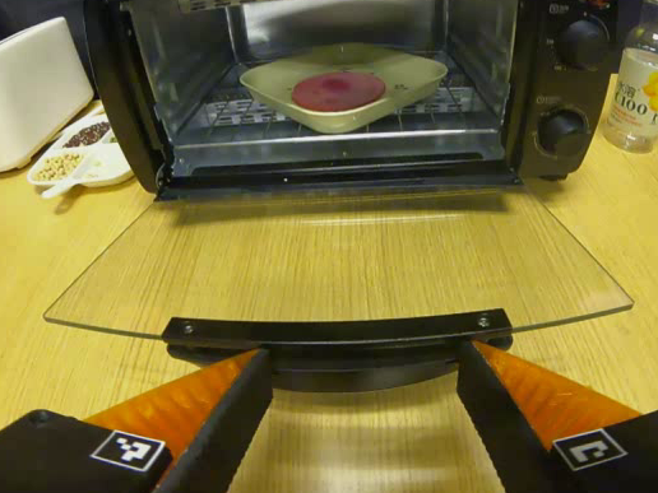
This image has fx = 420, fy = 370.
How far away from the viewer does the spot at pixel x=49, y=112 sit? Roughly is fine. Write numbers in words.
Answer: Forty-three centimetres.
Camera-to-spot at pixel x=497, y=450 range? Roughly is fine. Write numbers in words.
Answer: Ten centimetres.
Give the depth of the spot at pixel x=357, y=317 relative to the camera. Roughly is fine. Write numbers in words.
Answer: Twenty-four centimetres.
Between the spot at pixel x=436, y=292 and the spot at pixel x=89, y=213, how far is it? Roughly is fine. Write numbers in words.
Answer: Thirty-two centimetres.
